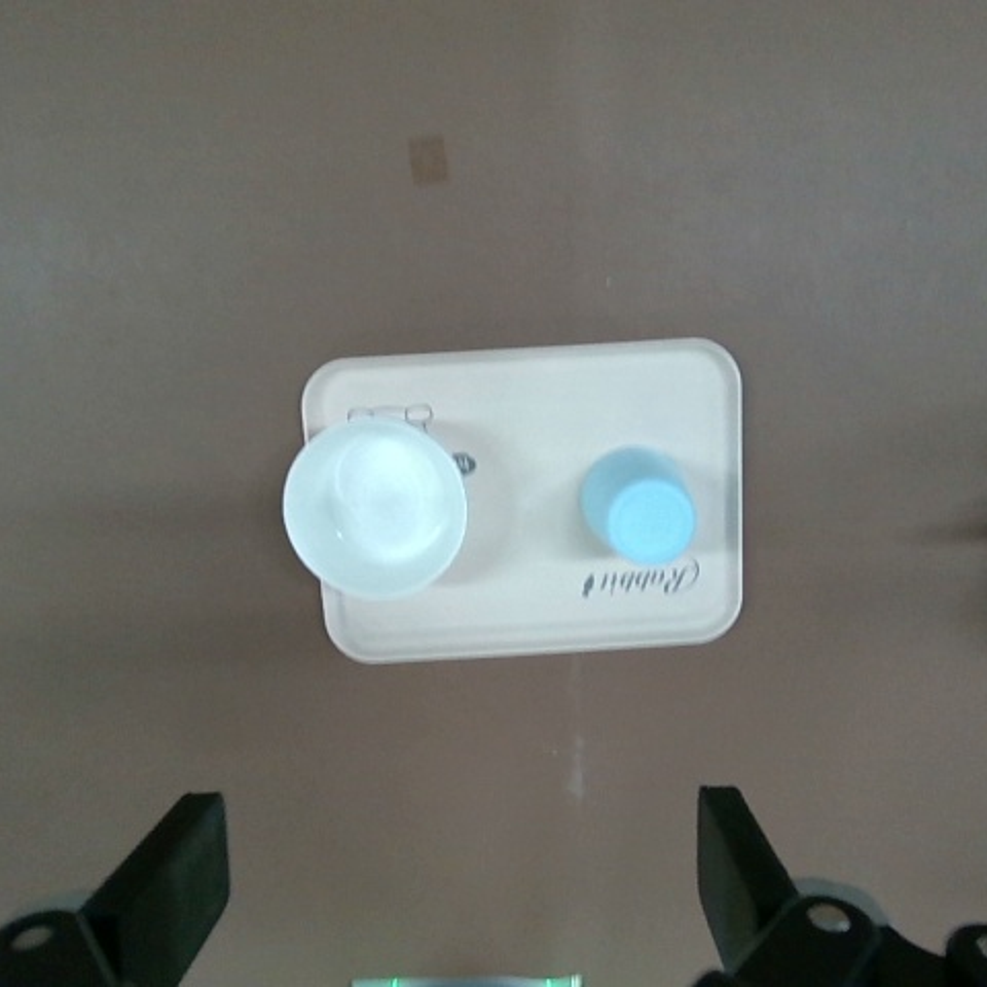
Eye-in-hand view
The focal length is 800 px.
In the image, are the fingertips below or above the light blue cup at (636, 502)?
below
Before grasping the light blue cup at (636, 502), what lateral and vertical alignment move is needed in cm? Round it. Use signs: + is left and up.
[-8, 3]
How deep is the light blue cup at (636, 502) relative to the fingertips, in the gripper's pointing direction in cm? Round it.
32
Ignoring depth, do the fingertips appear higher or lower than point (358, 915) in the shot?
higher
